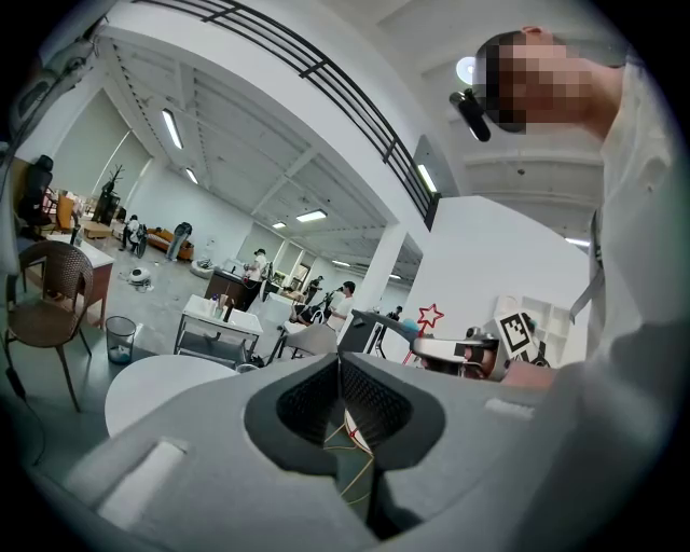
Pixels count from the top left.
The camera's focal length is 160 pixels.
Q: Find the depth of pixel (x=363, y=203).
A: 2585 millimetres
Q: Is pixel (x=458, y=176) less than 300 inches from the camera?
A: yes
